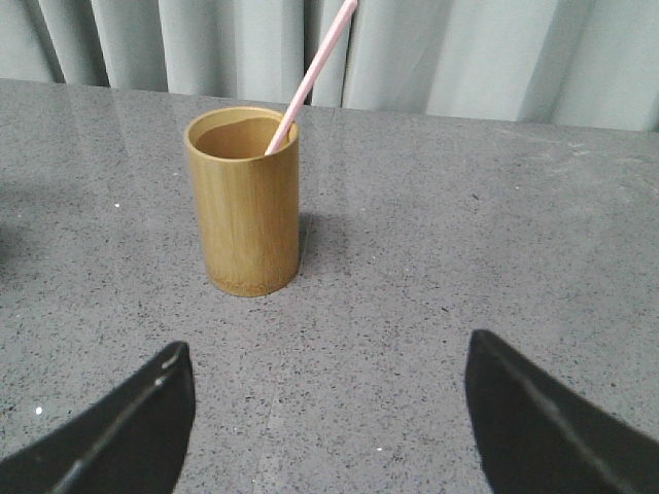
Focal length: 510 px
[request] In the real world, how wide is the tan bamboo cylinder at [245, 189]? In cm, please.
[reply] 7.4 centimeters.
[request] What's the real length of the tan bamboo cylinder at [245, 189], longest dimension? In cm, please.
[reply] 14.7 centimeters.
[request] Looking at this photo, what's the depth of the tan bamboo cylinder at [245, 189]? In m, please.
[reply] 0.341 meters.
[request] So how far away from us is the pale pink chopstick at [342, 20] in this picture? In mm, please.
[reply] 339 millimeters.
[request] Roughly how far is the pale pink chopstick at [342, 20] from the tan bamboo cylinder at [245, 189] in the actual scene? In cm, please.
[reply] 13.0 centimeters.
